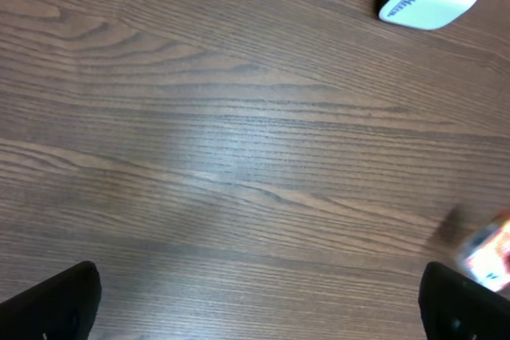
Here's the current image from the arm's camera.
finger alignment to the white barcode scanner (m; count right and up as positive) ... 0.184, 0.079
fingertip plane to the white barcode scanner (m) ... 0.298
